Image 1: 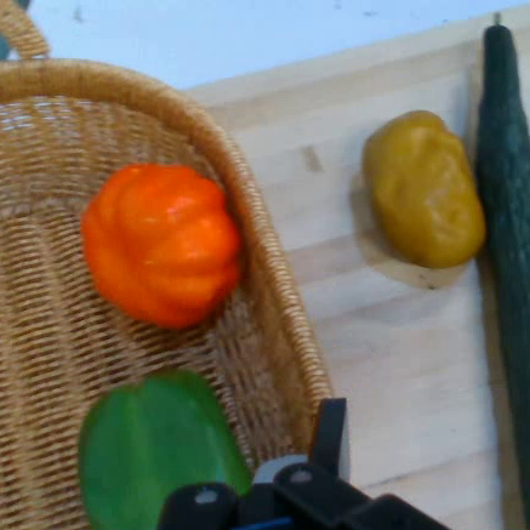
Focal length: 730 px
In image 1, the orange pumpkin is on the left.
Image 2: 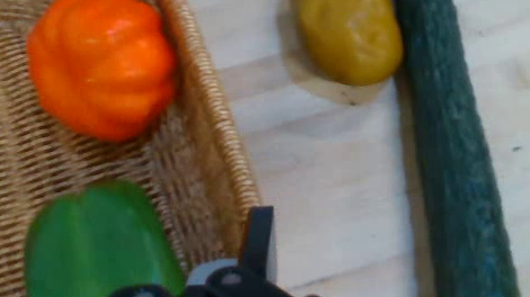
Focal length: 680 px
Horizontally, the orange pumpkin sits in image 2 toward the left.
